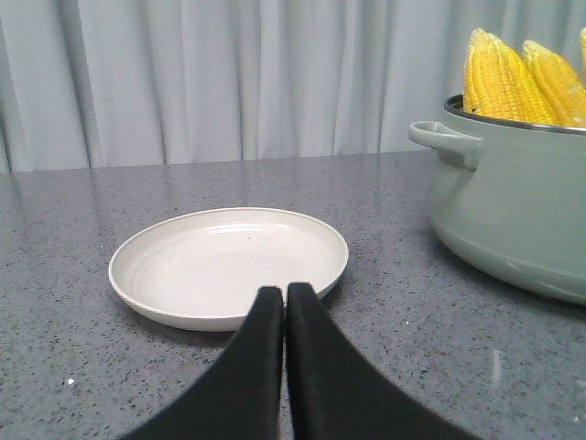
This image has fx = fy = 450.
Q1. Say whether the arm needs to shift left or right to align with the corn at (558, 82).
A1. The corn at (558, 82)? right.

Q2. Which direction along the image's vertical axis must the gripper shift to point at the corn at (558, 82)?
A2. Shift up, then it points at the corn at (558, 82).

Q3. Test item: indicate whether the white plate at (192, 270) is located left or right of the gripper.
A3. Left, that's it.

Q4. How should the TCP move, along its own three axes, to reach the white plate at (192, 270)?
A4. The TCP reaches the white plate at (192, 270) after a tool-frame translation of 2.9 inches to the left, 5.2 inches down and 9.8 inches forward.

